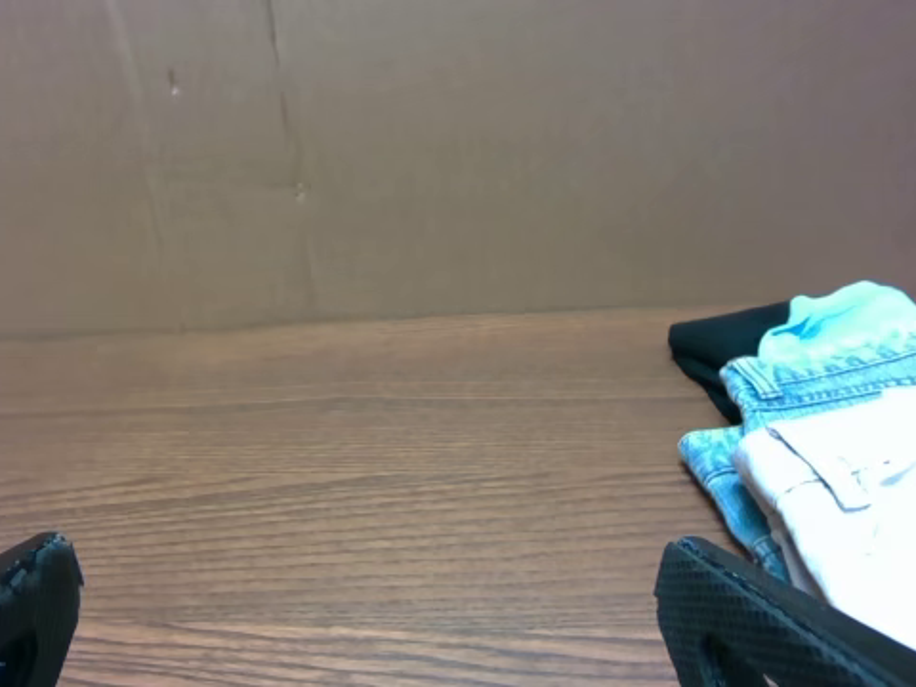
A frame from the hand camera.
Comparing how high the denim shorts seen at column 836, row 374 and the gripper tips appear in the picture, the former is higher.
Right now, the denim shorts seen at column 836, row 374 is 15.3 inches from the gripper tips.
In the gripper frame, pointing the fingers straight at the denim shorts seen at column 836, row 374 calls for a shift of 10.9 inches right and 3.9 inches down.
